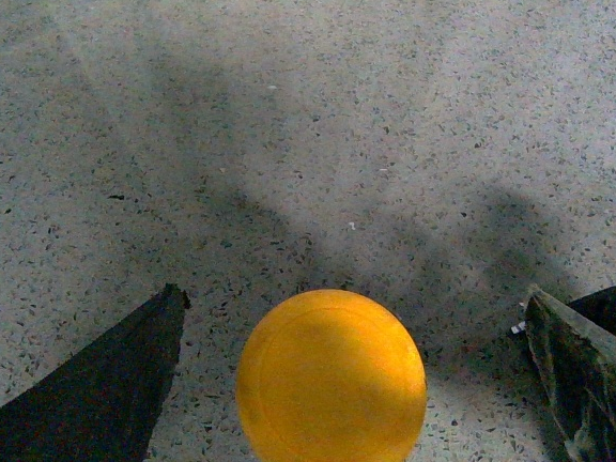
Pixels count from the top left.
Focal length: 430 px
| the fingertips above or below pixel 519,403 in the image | above |
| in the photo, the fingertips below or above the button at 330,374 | above |
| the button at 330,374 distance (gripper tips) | 2.5 cm |
